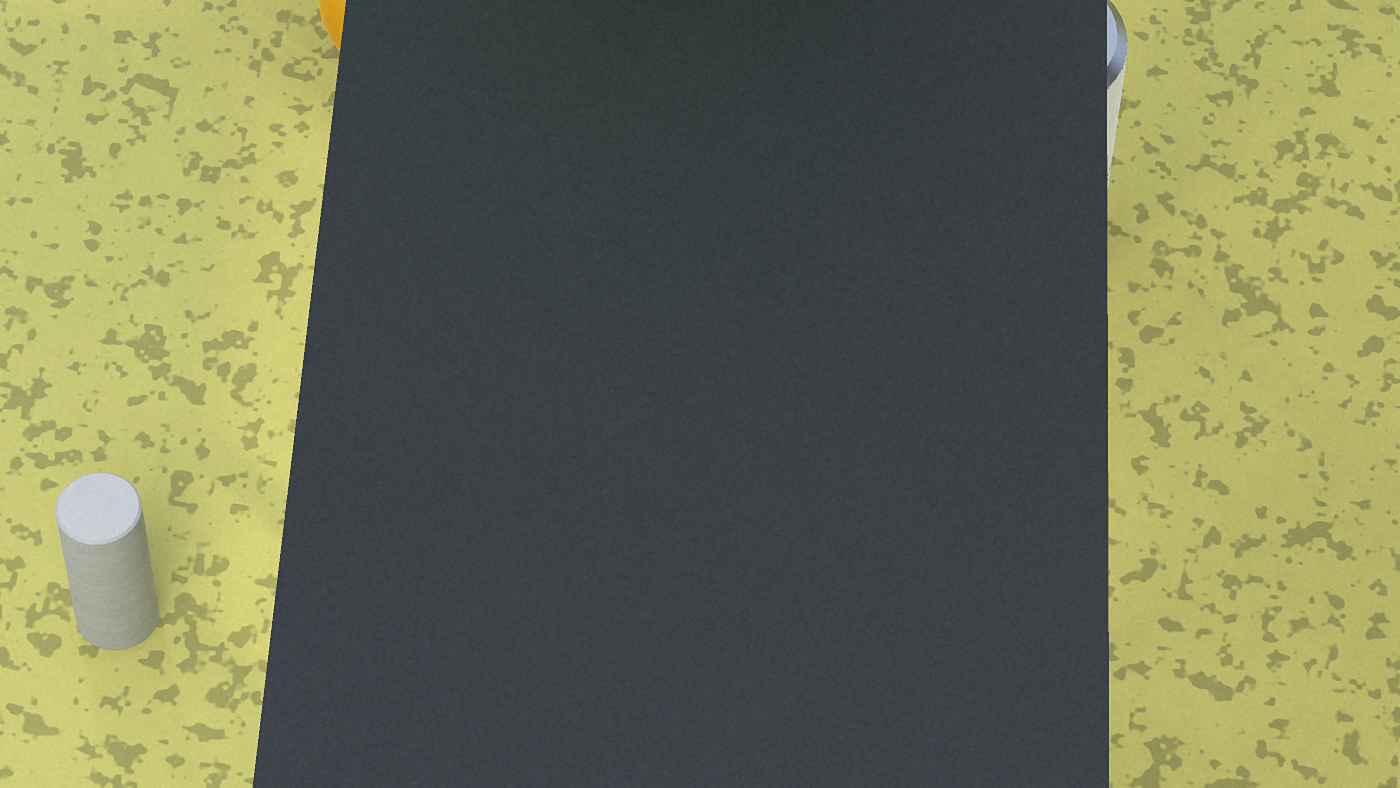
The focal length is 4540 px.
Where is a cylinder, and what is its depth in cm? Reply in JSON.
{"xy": [107, 560], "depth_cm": 154.3}
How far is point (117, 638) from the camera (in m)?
1.585
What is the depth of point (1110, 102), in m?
1.600
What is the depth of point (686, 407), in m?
0.955
